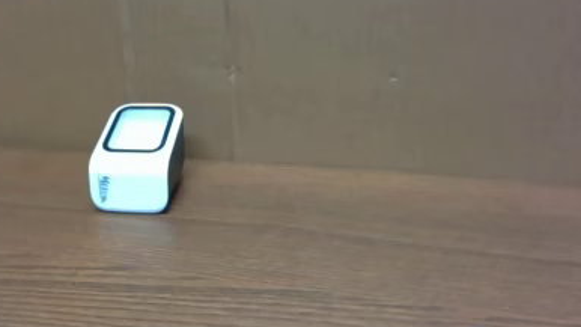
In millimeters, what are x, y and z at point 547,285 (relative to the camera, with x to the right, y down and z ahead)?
(209, 101, 434)

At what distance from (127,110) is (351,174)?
0.940 ft

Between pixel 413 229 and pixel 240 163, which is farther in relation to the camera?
pixel 240 163

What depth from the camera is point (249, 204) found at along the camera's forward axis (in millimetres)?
548

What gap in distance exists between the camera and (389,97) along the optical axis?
1.973 feet

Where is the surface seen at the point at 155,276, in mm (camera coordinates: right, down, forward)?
(-120, 100, 419)

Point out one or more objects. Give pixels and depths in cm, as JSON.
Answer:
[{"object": "cardboard wall", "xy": [342, 30], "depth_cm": 58.0}, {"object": "scanner", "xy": [139, 158], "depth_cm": 50.6}]

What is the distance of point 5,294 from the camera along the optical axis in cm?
38.3

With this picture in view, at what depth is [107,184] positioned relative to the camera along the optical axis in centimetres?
50.6

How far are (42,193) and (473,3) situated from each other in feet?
1.741

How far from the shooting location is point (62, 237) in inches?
18.47

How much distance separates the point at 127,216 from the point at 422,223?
310mm

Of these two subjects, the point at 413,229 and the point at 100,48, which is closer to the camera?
the point at 413,229

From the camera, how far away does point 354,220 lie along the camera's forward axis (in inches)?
20.59

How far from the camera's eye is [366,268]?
0.444 m

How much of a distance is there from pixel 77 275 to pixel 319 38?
1.227 feet

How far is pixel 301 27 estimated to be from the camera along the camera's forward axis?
0.584 metres

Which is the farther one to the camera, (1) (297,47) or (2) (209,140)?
(2) (209,140)
